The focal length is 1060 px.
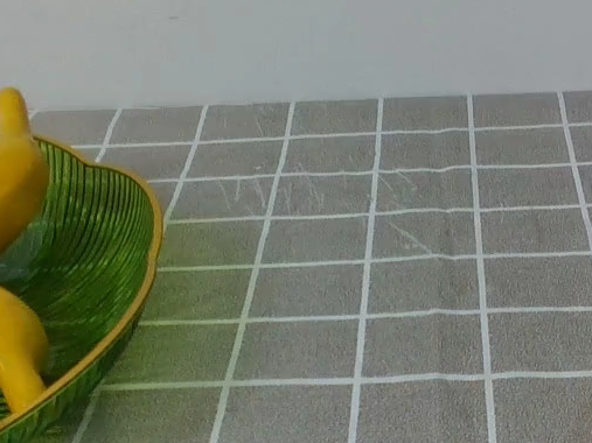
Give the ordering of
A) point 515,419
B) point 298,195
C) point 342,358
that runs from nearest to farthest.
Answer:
point 515,419
point 342,358
point 298,195

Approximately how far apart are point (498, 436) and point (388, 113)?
25.8cm

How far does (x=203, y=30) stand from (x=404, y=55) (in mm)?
108

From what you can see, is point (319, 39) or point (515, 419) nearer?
point (515, 419)

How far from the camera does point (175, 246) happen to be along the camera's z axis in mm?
479

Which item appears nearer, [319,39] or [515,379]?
[515,379]

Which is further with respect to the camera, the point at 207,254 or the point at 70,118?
the point at 70,118

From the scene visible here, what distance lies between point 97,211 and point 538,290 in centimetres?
18.6

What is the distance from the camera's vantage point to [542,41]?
0.56 m

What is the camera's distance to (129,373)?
402 millimetres

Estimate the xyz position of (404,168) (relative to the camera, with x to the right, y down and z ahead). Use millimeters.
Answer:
(53, -26, 519)

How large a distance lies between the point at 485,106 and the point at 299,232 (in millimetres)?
151

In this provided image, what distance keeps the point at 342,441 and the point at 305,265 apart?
113 mm

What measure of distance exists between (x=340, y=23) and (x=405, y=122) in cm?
6.3

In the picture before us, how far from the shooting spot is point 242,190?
0.52 m

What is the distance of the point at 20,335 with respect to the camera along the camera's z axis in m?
0.37

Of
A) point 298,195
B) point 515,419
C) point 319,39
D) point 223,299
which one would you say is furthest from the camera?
point 319,39

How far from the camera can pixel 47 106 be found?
0.62 m

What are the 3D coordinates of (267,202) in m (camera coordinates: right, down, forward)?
(-0.013, -0.009, 0.504)

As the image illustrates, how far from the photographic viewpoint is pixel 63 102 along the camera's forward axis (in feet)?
2.02

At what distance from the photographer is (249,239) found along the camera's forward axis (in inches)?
18.75

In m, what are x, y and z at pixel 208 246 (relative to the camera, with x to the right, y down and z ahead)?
(-0.039, 0.011, 0.475)

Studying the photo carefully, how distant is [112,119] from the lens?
1.961ft
